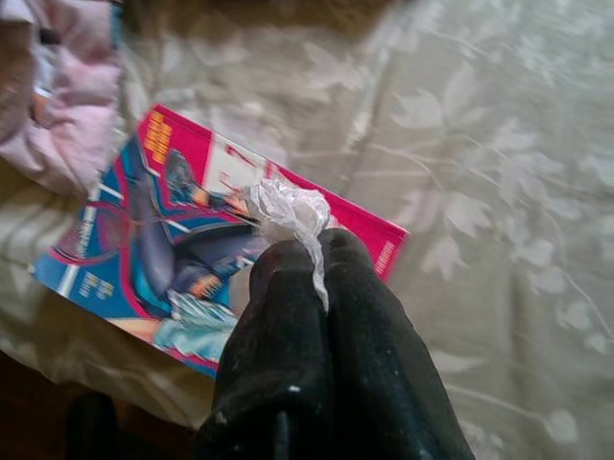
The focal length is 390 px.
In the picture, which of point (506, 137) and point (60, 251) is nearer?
point (60, 251)

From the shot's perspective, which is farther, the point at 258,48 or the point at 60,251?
the point at 258,48

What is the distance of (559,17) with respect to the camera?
33.1 centimetres

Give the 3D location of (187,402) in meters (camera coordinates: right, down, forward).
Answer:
(-0.080, 0.120, 0.262)

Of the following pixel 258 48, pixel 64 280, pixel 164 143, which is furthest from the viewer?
pixel 258 48

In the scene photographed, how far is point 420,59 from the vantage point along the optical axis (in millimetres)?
315

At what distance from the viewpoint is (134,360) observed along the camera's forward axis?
25.9 centimetres

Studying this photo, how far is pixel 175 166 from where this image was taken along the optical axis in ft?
0.910

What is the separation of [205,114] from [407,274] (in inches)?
7.60

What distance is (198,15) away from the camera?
314 millimetres

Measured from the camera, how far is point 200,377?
25.9 cm

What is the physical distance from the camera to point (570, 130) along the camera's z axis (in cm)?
31.0

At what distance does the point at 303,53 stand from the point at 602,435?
1.162 ft

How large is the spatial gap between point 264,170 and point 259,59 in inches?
3.86

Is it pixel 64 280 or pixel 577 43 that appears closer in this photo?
pixel 64 280

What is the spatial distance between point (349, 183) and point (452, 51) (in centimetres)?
14.7

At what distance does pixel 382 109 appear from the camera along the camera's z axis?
12.01 inches

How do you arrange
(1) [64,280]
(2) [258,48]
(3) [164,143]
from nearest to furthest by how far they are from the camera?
(1) [64,280], (3) [164,143], (2) [258,48]

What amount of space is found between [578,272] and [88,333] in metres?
0.355

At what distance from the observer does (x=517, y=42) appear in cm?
32.4

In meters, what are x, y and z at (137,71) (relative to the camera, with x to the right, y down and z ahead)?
(-0.131, -0.122, 0.301)

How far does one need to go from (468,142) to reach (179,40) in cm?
24.4

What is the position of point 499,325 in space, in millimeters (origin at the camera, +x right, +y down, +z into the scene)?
(139, 71, 275)
